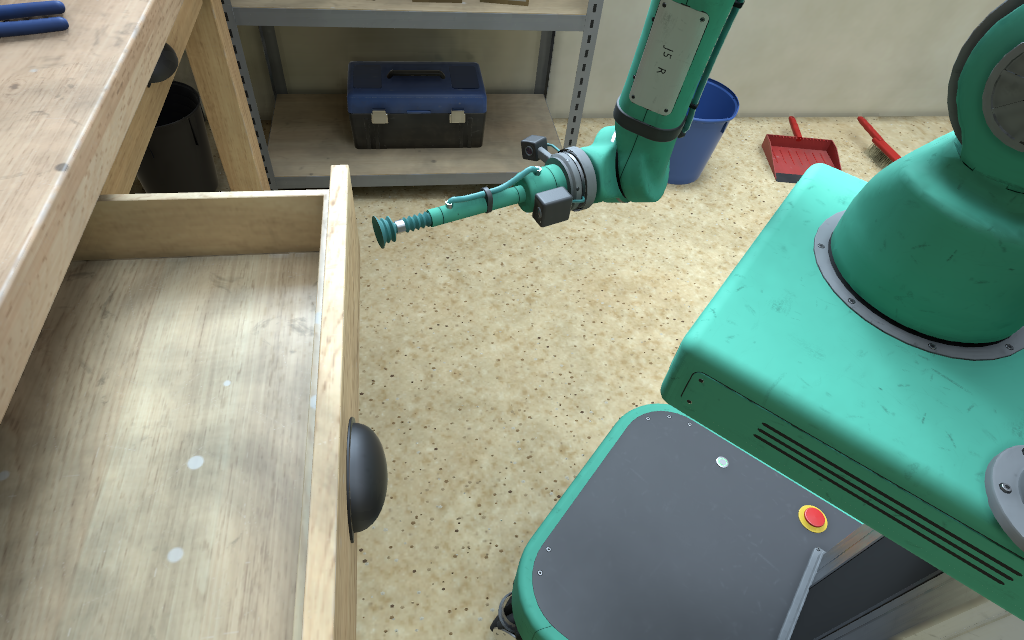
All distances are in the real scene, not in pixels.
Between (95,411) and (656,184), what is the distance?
1.964ft

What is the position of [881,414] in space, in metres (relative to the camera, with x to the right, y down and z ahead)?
(0.246, 0.063, 0.411)

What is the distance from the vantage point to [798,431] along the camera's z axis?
421 mm

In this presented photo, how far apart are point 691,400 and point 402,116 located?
5.048ft

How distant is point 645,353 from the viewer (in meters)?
1.570

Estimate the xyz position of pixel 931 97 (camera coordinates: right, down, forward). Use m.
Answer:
(1.651, -0.875, 2.427)

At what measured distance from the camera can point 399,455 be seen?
132.8 centimetres

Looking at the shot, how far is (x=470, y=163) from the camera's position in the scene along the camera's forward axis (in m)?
1.859

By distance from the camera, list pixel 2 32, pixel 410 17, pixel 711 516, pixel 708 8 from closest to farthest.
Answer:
1. pixel 708 8
2. pixel 2 32
3. pixel 711 516
4. pixel 410 17

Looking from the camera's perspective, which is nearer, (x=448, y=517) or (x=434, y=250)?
(x=448, y=517)

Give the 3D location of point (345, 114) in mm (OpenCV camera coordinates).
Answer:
(-532, -656, 1970)

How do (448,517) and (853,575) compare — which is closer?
(853,575)

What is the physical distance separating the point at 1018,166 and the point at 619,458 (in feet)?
2.575

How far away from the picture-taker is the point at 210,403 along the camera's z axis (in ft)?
1.828

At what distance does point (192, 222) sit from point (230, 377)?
0.179 metres

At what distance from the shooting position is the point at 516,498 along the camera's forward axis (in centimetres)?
128.8

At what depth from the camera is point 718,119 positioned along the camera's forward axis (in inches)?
72.08

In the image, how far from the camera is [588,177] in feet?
2.140

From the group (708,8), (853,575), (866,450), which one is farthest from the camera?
(853,575)

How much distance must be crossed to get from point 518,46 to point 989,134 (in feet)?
6.036

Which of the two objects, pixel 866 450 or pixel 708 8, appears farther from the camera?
pixel 708 8

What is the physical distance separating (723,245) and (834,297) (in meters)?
1.457

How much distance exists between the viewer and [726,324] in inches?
17.79
